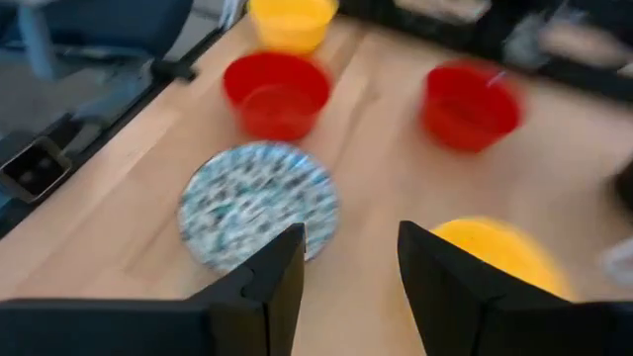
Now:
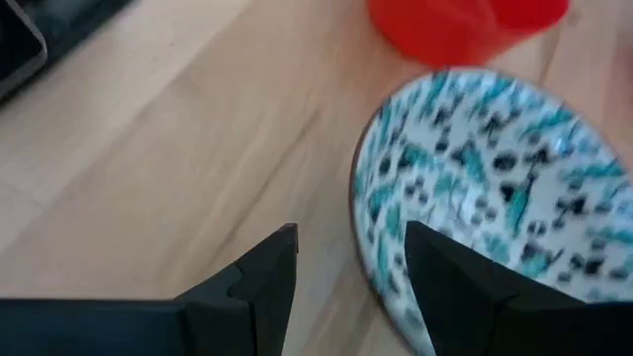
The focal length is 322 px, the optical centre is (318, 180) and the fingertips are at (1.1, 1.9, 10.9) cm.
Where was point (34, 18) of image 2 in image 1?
[64, 153]
